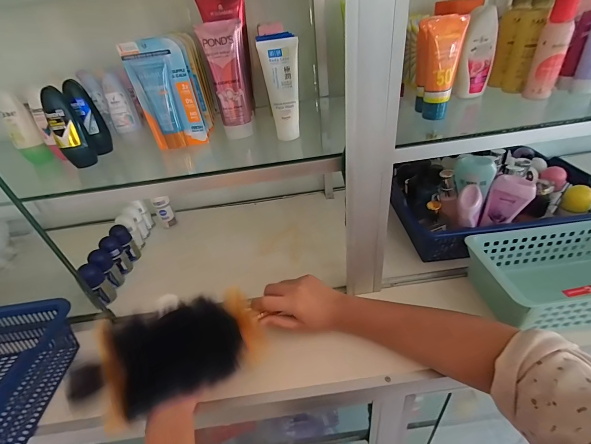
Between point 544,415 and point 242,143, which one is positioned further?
point 242,143

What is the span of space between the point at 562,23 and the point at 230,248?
76.8 cm

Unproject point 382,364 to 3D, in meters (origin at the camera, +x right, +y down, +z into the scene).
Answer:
(0.123, 0.200, 0.419)

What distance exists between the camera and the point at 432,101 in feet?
1.38

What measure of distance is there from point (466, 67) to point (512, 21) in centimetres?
10.8

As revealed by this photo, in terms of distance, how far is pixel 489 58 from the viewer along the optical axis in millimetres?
460

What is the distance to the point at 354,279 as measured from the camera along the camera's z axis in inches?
18.98

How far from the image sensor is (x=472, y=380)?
355mm

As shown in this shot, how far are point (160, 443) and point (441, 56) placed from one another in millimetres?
590

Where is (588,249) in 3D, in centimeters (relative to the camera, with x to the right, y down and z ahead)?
(49.8, 4.7, 50.3)

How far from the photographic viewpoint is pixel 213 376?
1.328ft

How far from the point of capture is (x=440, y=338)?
14.92 inches

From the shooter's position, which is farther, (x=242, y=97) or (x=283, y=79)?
(x=242, y=97)

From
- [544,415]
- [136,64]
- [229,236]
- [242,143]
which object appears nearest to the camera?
[544,415]

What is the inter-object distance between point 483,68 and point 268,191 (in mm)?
500

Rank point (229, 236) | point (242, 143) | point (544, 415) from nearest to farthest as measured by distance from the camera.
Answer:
point (544, 415)
point (242, 143)
point (229, 236)

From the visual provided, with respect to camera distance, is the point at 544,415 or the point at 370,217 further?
the point at 370,217

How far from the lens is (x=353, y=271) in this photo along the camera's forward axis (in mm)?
469

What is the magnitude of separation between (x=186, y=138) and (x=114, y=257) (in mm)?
295

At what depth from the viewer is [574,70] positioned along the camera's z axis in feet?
1.48

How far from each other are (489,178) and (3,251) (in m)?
0.99

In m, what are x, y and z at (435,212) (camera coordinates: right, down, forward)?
(0.238, -0.016, 0.498)

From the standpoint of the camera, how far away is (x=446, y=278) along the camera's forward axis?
512 millimetres
